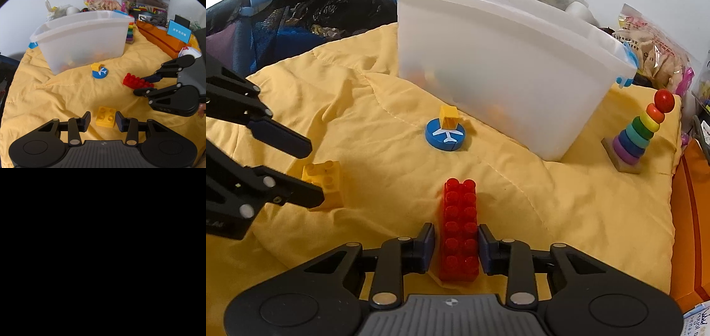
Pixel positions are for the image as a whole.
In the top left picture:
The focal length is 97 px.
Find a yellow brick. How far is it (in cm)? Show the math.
Pixel: (106, 117)
Endpoints: (104, 127), (107, 107)
Span in the image = √((107 − 104)² + (127 − 107)²) = 20 px
True span ≈ 3.3 cm
Depth = focal length × true span / span in the image = 97 × 3.3 / 20 = 16.0 cm
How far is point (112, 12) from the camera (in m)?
0.25
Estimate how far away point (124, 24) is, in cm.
19.6
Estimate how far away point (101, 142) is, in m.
0.06
